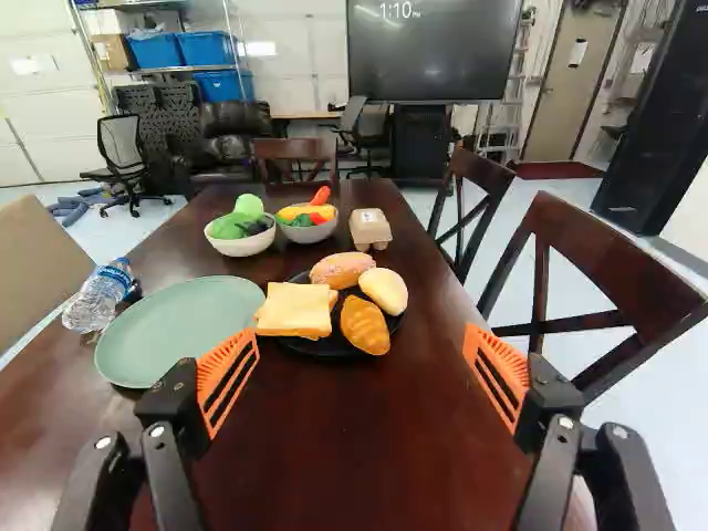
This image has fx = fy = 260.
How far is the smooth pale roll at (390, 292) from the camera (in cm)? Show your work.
Physical size ≈ 10.0 cm
Edge pixels: (367, 270), (406, 307)
Size in pixels = √((406 - 367)² + (307 - 270)²) = 54 px
Distance = focal length × physical size / size in pixels = 260 × 10.0 / 54 = 48.1 cm
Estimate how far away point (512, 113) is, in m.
3.990
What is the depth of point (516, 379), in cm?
12.4
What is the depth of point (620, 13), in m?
3.203
